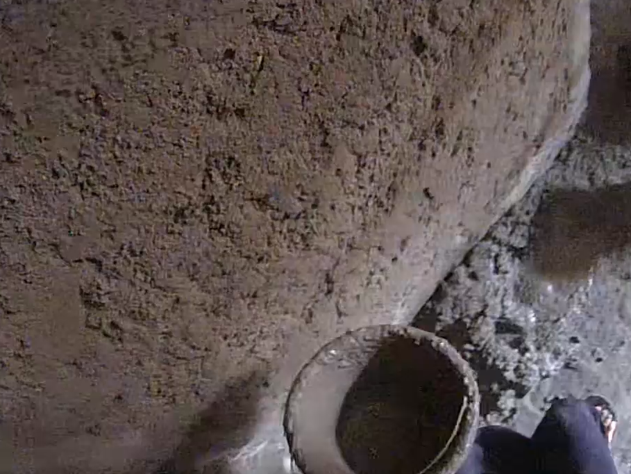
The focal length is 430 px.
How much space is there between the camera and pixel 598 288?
102.3 cm

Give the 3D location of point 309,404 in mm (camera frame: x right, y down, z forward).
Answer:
(-11, 236, 576)

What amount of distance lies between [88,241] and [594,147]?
1.333 metres

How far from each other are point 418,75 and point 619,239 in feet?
3.062

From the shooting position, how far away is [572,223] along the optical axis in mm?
1096

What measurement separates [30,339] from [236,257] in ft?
0.891

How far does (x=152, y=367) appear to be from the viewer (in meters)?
0.555

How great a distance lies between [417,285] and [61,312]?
820mm

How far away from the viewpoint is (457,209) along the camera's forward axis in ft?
2.910

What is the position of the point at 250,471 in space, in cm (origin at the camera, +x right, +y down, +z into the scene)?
(-18.4, 62.2, 101.9)

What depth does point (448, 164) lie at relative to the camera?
73.8 centimetres

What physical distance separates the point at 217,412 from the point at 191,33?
688 mm

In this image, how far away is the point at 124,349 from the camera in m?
0.491

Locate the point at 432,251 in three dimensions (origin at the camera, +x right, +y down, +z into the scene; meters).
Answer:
(0.263, 0.031, 0.944)

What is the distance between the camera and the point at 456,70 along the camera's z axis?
0.572 m

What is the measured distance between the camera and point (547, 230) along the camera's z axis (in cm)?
112.3

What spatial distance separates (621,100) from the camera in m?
1.042

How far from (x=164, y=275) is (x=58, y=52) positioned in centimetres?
27.8
